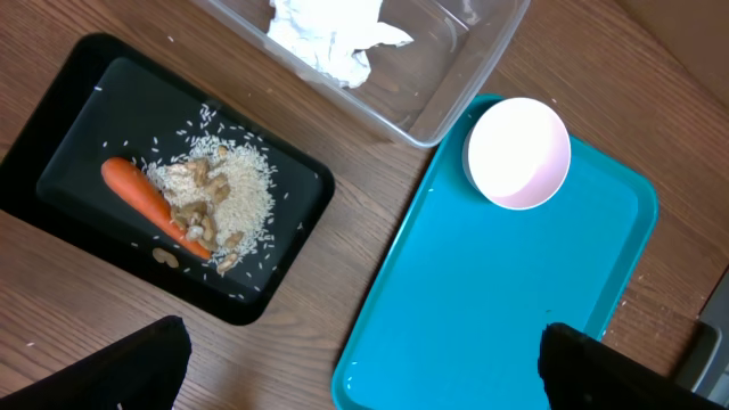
Question: Width of the small white bowl located at (x=517, y=152) greater than 20 cm? (yes/no)
Answer: No.

Question: For the log: distance between the black tray located at (x=117, y=100) and the small white bowl located at (x=517, y=152) in centimetres?
Answer: Straight line: 43.5 cm.

Question: Which is closer to where the photo was taken from, the black tray located at (x=117, y=100) or the small white bowl located at (x=517, y=152)?
Answer: The black tray, by the look of it.

